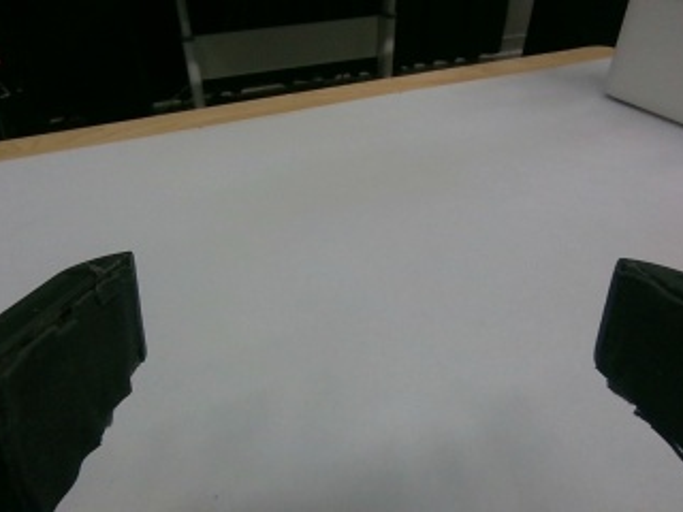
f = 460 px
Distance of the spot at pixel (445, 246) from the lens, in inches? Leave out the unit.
10.5
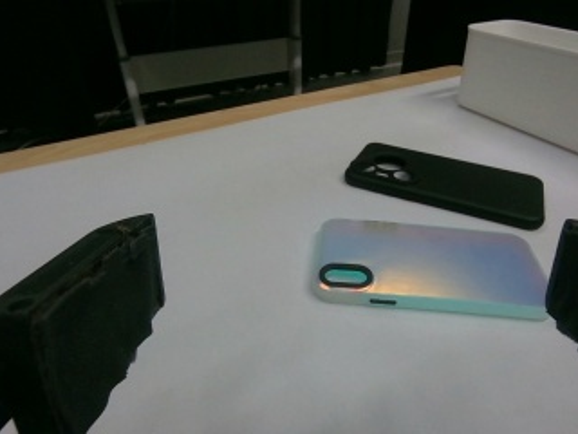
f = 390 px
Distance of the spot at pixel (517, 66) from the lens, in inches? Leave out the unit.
15.8
